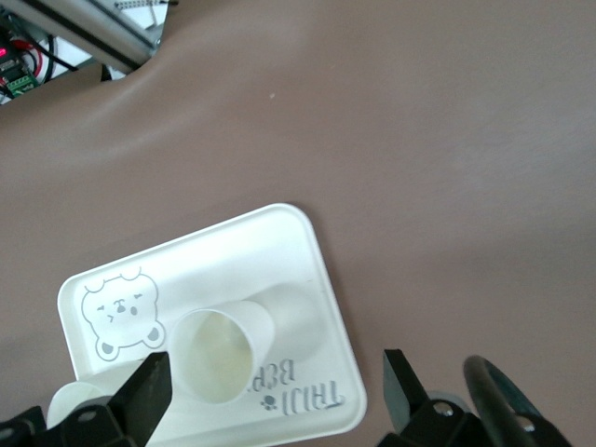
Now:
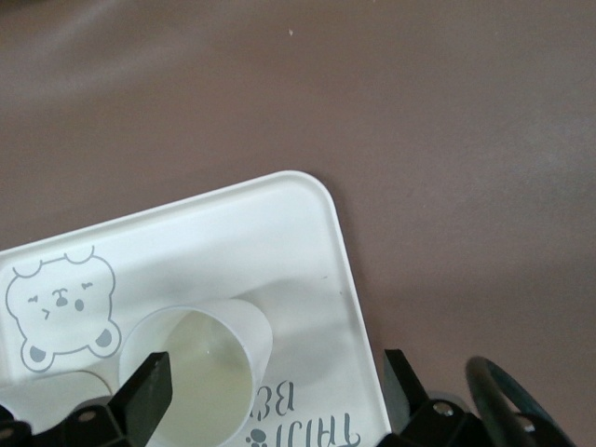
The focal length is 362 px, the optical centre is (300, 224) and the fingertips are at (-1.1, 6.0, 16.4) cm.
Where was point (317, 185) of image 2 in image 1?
[298, 214]
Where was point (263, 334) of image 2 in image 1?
[266, 325]
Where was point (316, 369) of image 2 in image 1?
[308, 349]
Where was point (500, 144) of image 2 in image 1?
[435, 172]
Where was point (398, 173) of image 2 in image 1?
[358, 198]
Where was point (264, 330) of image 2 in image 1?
[266, 322]
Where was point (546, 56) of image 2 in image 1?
[465, 102]
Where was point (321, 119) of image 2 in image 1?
[299, 161]
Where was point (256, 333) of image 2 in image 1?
[260, 326]
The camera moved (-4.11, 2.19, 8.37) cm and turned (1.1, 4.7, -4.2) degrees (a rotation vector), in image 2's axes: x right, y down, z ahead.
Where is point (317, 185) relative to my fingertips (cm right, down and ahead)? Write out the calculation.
Match in image 1: (298, 214)
Lens distortion: small
Corrected for the turn = (298, 214) rotated by (-1.1, -4.7, 4.2) degrees = (269, 220)
Parallax in x = 269 − 317 = -48 px
Pixels from centre = 269 − 300 = -31 px
Depth = (focal length × move right − pixels from centre × move ahead) ÷ parallax = (362 × (-4.11) − (-31) × 8.37) ÷ (-48) = (-1487.82 − (-259.47)) ÷ (-48) = -1228.35 ÷ (-48) = 25.6 cm
Right of the camera = (x − centre x) × depth ÷ focal length = (317 − 300) × 25.6 ÷ 362 = 1.2 cm
Down from the camera = (y − centre y) × depth ÷ focal length = (185 − 224) × 25.6 ÷ 362 = -2.8 cm
From the fingertips = (right, down, depth) − fingertips = (1.2, -2.8, 25.6) − (-1.1, 6.0, 16.4) = (2.3, -8.8, 9.2) cm
Between the fingers? no
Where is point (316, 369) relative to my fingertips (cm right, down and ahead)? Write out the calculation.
Match in image 1: (308, 349)
Lens distortion: small
Corrected for the turn = (308, 349) rotated by (-1.1, -4.7, 4.2) degrees = (269, 356)
Parallax in x = 269 − 316 = -47 px
Pixels from centre = 269 − 300 = -31 px
Depth = (focal length × move right − pixels from centre × move ahead) ÷ parallax = (362 × (-4.11) − (-31) × 8.37) ÷ (-47) = (-1487.82 − (-259.47)) ÷ (-47) = -1228.35 ÷ (-47) = 26.1 cm
Right of the camera = (x − centre x) × depth ÷ focal length = (316 − 300) × 26.1 ÷ 362 = 1.2 cm
Down from the camera = (y − centre y) × depth ÷ focal length = (369 − 224) × 26.1 ÷ 362 = 10.5 cm
From the fingertips = (right, down, depth) − fingertips = (1.2, 10.5, 26.1) − (-1.1, 6.0, 16.4) = (2.3, 4.5, 9.7) cm
Between the fingers? no
